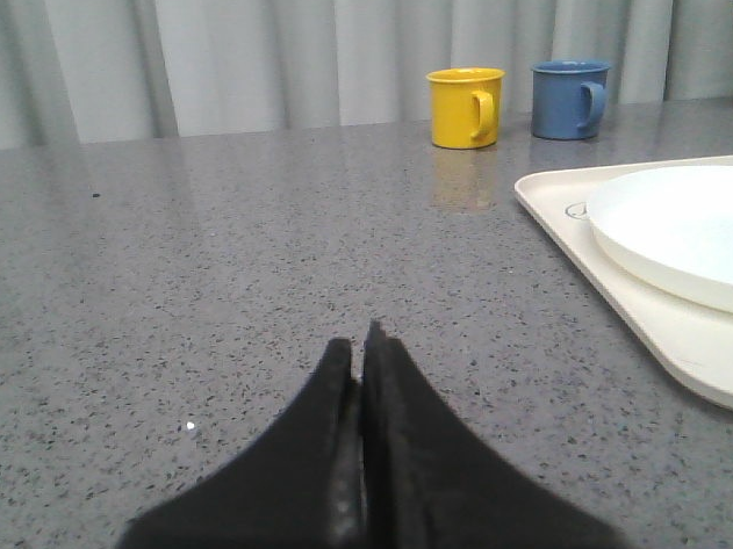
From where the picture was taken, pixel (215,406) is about 23.5 centimetres away.
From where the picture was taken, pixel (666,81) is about 70.4 centimetres away.
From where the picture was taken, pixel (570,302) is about 28.9 centimetres away.
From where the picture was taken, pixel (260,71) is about 65.0 centimetres away.
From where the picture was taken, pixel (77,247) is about 39.6 centimetres away.
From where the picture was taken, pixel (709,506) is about 17.8 centimetres away.
